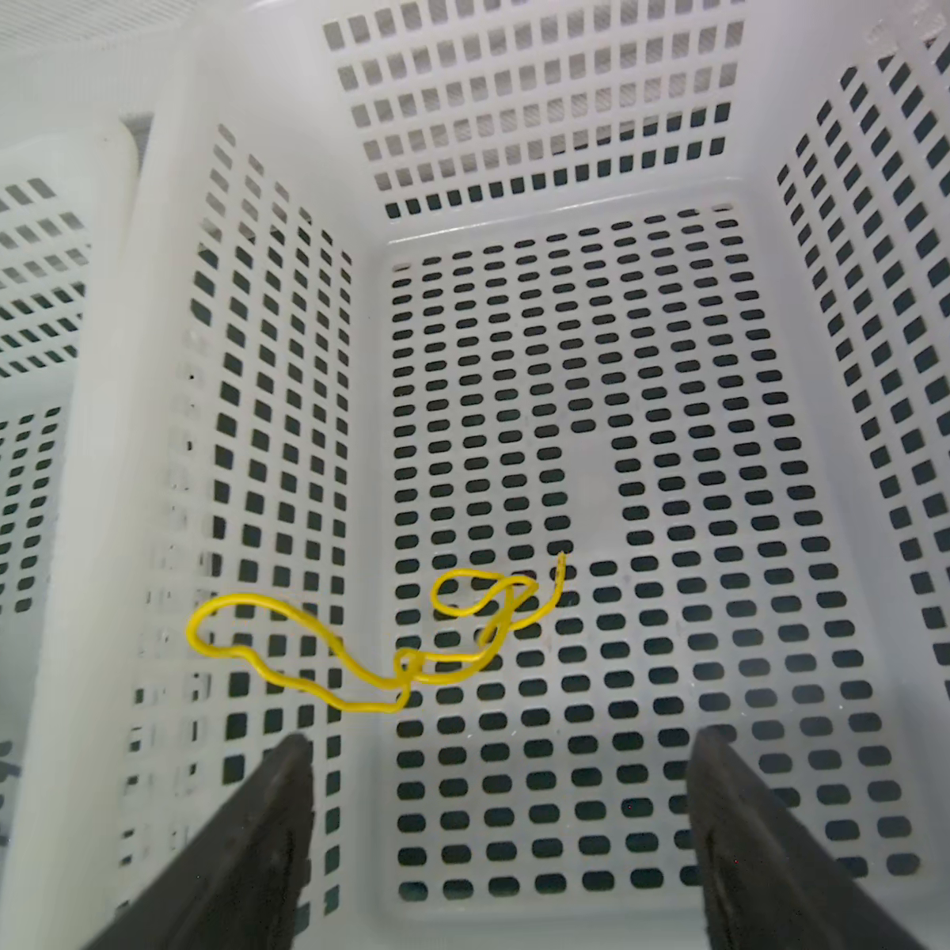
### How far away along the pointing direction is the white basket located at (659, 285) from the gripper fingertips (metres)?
0.188 metres

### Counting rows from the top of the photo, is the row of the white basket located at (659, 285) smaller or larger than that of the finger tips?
smaller

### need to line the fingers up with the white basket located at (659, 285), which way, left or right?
right

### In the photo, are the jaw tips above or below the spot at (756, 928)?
above

